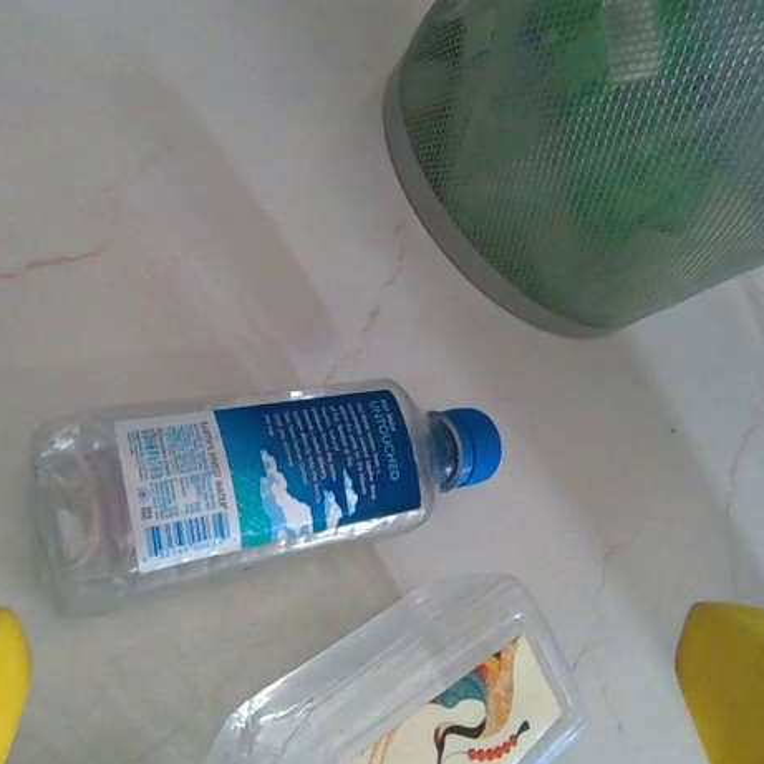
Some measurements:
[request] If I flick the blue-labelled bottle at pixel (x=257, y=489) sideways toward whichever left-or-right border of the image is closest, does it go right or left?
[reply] left
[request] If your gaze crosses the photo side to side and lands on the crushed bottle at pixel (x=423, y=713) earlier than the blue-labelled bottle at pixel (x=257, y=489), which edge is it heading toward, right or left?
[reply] left
